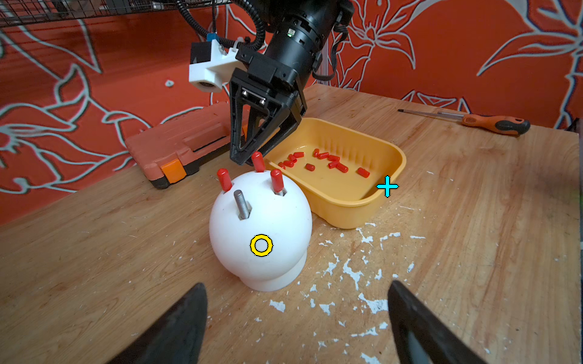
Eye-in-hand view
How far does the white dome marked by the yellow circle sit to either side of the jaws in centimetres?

3.1 centimetres left.

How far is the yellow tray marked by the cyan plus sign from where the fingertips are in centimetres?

21.2 centimetres in a straight line.

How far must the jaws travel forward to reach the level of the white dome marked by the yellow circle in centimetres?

It's 7.7 centimetres.

